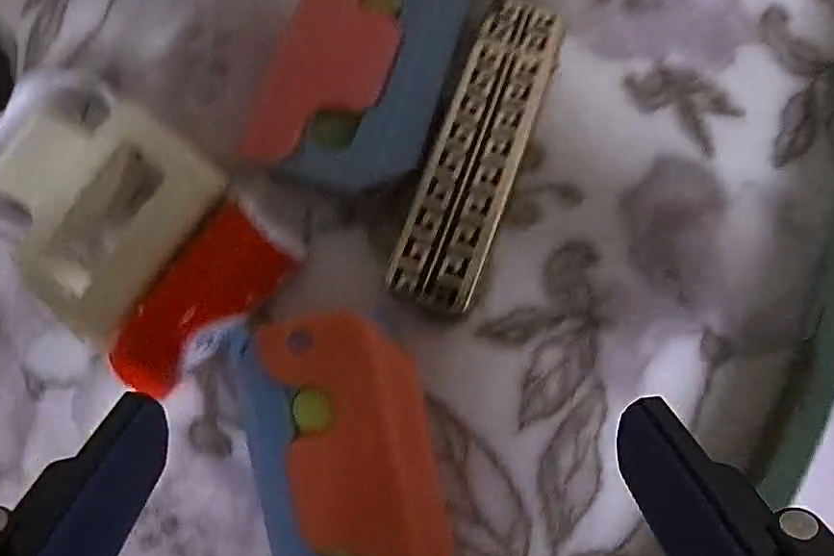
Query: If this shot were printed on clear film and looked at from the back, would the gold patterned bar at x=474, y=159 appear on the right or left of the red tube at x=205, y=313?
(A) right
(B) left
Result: B
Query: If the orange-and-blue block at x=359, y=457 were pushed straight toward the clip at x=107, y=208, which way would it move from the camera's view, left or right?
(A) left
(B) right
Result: A
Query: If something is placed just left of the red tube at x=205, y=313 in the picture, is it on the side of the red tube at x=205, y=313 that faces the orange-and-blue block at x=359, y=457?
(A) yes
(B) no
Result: B
